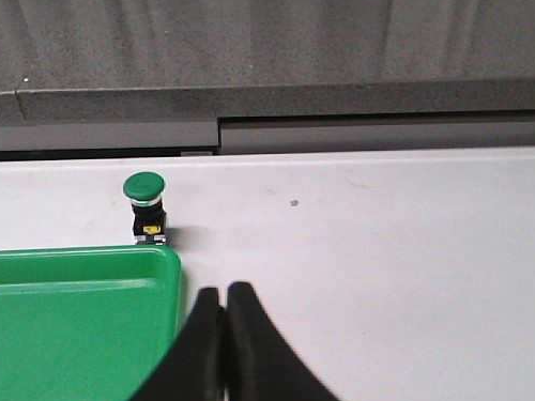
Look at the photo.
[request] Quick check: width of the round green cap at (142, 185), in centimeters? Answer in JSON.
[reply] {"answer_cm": 3.7}
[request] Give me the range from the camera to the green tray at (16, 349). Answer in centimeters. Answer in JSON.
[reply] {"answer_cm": 43.8}
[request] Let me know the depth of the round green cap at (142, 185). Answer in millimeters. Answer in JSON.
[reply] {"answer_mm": 478}
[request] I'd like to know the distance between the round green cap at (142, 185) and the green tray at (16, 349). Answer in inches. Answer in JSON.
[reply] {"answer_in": 6.7}
